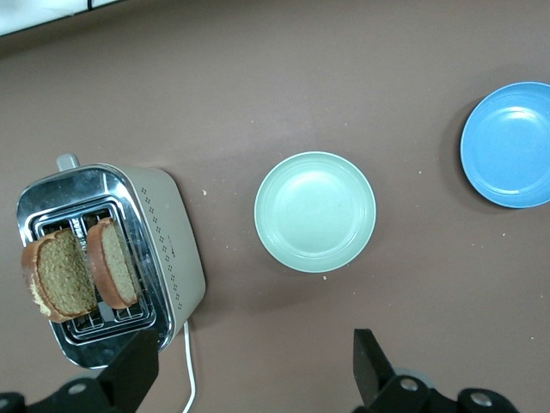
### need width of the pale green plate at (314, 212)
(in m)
About 0.201m across.

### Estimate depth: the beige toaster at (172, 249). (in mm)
It's about 460mm away.

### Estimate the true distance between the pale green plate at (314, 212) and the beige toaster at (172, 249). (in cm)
About 23.9cm, straight-line.

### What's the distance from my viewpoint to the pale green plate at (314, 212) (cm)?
It's 56.5cm away.

